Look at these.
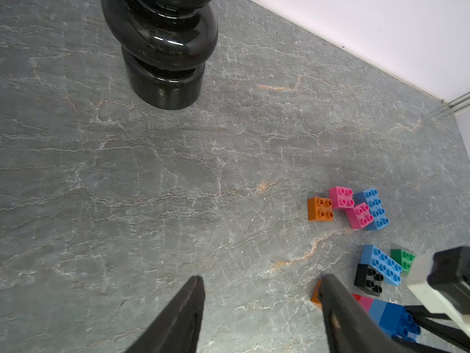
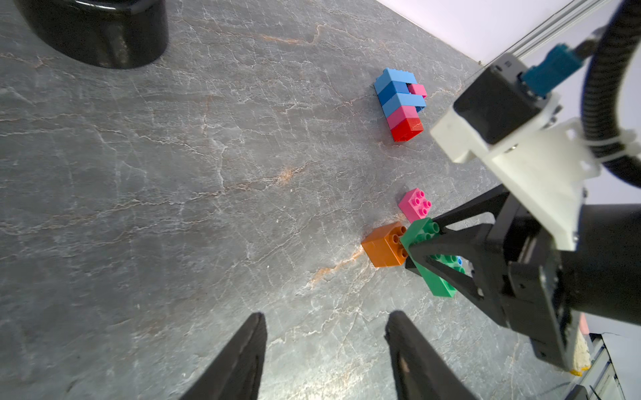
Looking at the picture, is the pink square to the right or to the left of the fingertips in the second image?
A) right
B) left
A

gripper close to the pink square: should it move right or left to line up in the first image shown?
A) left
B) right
B

